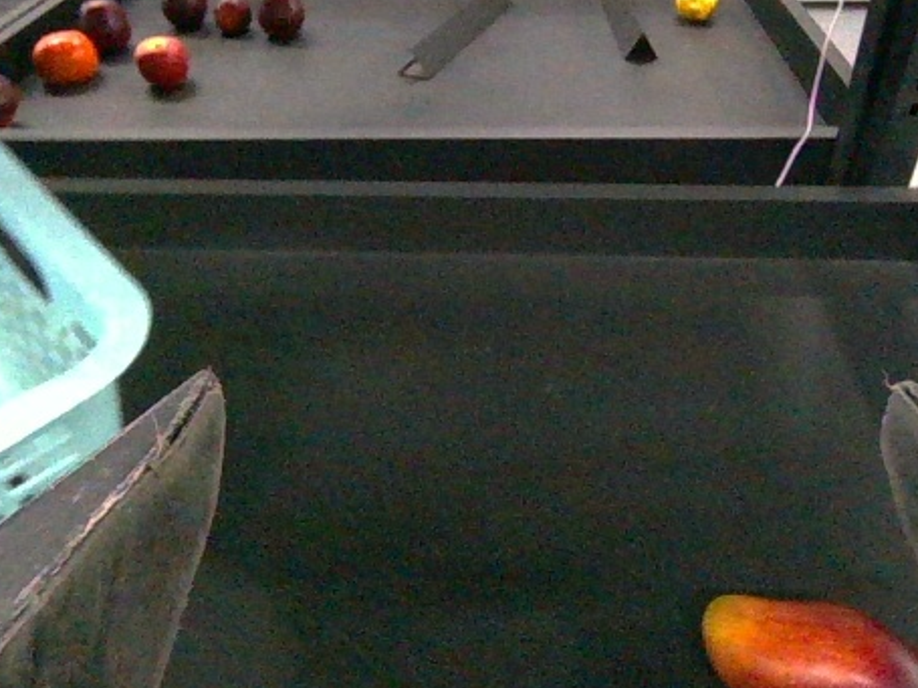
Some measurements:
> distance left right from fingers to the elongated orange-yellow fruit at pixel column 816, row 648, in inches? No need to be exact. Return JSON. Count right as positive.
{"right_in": 7}
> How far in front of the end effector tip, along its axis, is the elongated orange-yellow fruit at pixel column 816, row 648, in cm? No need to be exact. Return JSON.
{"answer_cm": 18}
